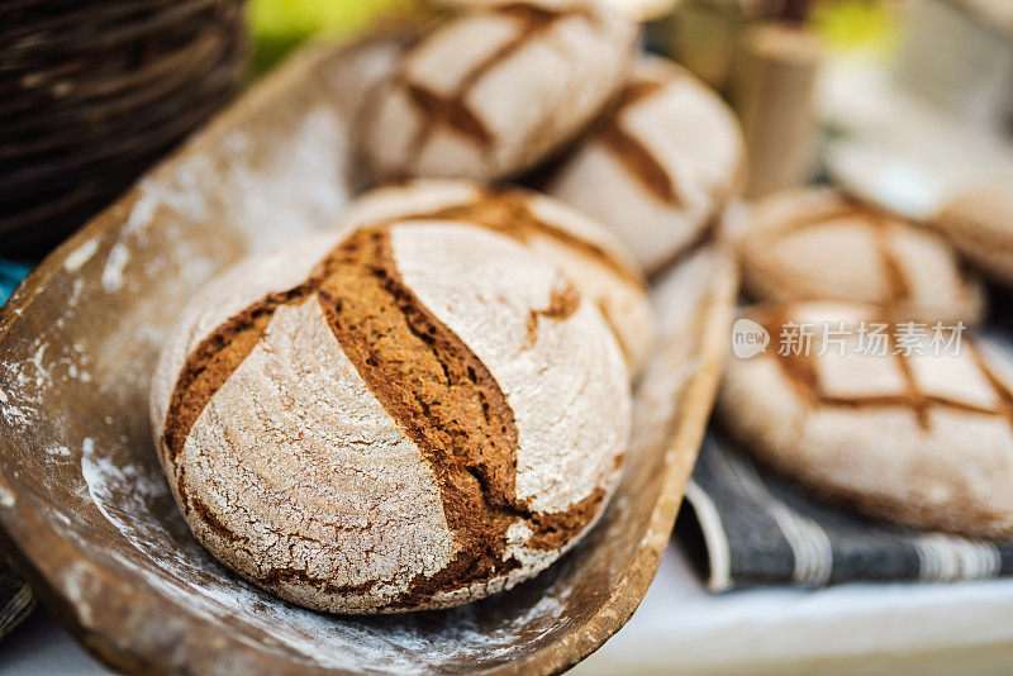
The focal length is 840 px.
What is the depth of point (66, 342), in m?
0.44
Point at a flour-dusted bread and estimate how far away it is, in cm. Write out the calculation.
Position in the image: (391, 415)
Opposite edges: (156, 431), (627, 404)
Apparent size = √((627 - 156)² + (431 - 404)²) = 472 px
True size ≈ 23.0 cm
Depth = focal length · true size / apparent size = 840 · 23.0 / 472 = 40.9 cm
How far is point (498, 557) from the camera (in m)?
0.41
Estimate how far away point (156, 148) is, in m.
0.57
